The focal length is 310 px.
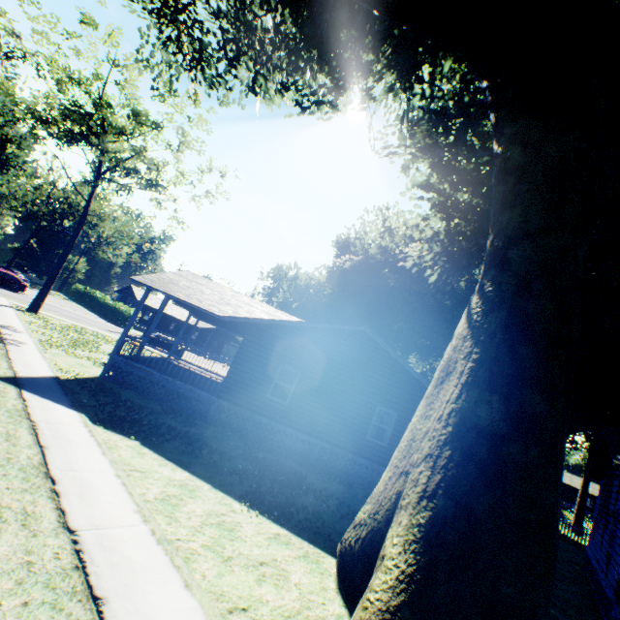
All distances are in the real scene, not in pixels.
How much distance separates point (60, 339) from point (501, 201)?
2212cm

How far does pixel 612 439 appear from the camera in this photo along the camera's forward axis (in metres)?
11.9

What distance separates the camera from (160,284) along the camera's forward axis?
14633mm

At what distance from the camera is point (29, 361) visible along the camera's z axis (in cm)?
1127

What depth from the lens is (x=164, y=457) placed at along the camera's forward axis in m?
8.37

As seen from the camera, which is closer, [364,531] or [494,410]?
[494,410]

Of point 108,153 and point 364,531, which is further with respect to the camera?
point 108,153

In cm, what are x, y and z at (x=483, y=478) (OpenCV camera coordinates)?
(270, 261, 482)

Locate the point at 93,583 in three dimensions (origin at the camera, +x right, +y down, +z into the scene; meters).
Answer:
(-2.68, 3.38, 3.83)

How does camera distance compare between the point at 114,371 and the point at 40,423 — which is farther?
the point at 114,371

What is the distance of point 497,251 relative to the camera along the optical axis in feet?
21.9

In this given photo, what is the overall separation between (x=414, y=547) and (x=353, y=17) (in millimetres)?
20006

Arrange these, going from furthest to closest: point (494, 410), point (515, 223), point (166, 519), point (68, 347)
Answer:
point (68, 347)
point (515, 223)
point (166, 519)
point (494, 410)

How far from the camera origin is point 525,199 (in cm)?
669

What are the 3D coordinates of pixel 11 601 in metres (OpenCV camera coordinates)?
(-3.13, 3.05, 3.25)

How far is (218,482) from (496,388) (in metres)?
7.12

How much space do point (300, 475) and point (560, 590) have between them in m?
10.3

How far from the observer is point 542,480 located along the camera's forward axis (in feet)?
16.5

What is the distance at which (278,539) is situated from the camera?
677cm

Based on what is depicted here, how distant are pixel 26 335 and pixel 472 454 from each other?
19.2m

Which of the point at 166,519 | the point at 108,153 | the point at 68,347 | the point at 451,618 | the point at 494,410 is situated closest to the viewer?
the point at 451,618

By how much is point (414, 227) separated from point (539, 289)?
29.6 feet

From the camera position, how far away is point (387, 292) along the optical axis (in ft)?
101
